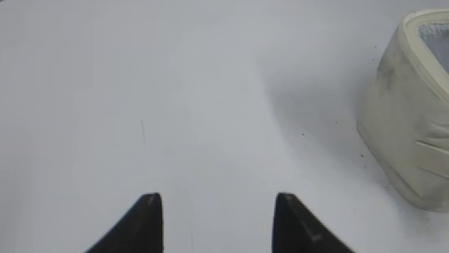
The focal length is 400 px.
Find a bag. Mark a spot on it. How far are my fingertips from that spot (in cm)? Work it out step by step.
Where the fingertips would meet: pixel (218, 231), depth ≈ 12.0 cm
Bag: pixel (422, 120), depth ≈ 33.7 cm
Ahead = object depth - fingertip depth = 33.7 - 12.0 = 21.7 cm
Right of the fingertips ≈ 17.7 cm
Down from the fingertips ≈ -3.0 cm
Straight-line distance = √(ahead² + right² + down²) = √(21.7² + 17.7² + (-3.0)²) = 28.2 cm
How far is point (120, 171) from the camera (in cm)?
42.0
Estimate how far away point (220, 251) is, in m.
0.36
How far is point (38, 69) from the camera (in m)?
0.53
